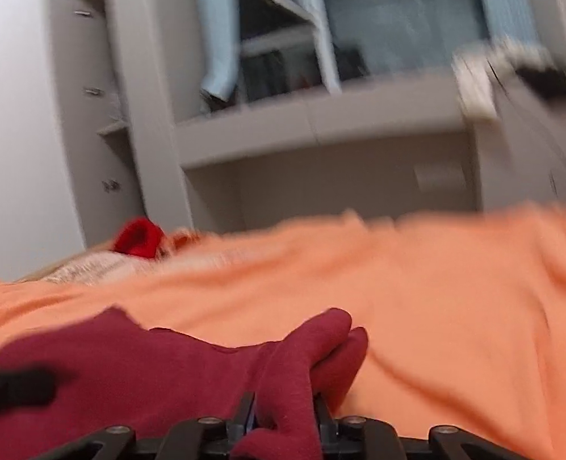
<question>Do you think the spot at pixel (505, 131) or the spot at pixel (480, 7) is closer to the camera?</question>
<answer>spot at pixel (505, 131)</answer>
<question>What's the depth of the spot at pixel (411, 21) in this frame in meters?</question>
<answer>2.29</answer>
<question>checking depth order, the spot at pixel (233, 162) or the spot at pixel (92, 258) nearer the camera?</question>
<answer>spot at pixel (92, 258)</answer>
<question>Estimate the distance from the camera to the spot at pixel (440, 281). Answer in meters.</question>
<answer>0.45</answer>
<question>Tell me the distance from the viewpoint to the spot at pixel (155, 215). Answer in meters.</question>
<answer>2.18</answer>
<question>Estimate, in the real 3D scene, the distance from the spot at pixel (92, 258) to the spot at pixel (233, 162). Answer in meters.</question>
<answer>1.46</answer>
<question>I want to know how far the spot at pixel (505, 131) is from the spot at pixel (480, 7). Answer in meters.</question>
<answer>1.21</answer>
